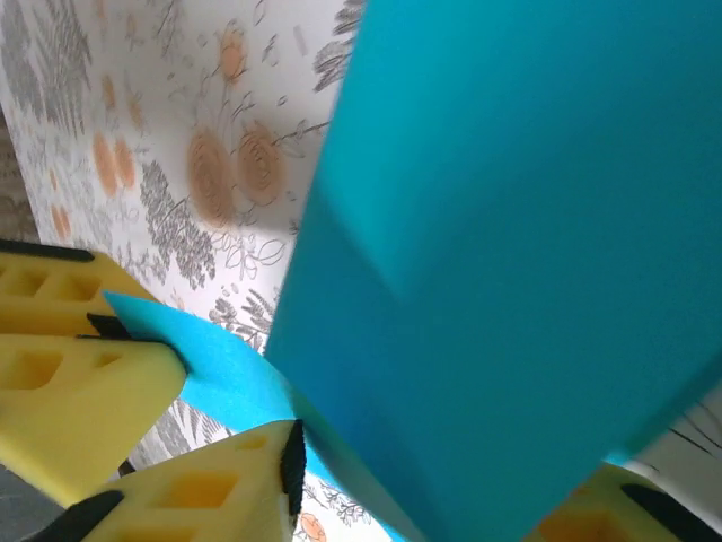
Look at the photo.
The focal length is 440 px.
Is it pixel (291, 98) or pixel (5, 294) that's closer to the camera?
Pixel (5, 294) is closer.

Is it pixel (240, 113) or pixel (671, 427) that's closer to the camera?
Pixel (671, 427) is closer.

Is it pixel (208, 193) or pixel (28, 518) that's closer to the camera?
Pixel (28, 518) is closer.

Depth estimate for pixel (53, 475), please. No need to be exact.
I'd estimate 9cm.

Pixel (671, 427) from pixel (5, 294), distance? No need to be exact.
15cm

